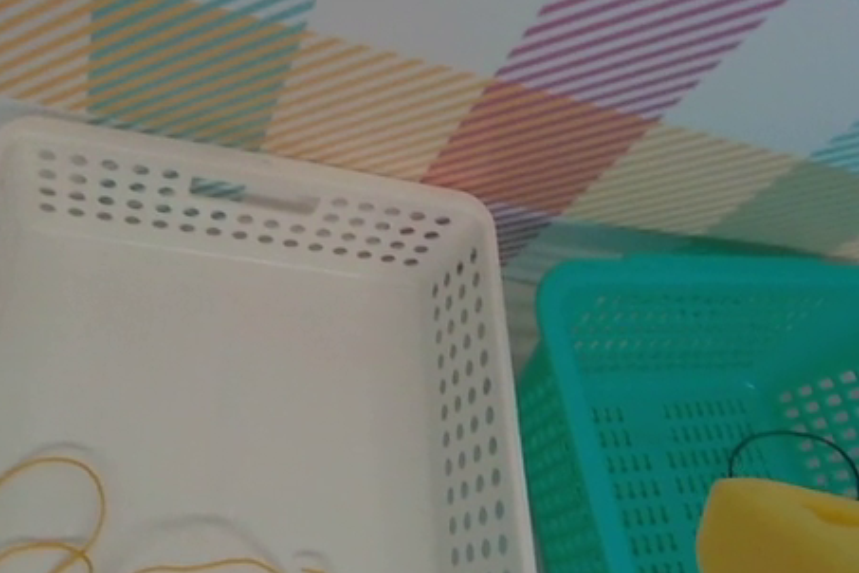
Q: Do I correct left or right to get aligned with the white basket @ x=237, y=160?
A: left
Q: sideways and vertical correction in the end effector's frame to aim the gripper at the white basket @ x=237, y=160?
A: 4.1 cm left, then 5.6 cm down
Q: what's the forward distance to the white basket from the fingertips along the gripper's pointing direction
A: 28.3 cm
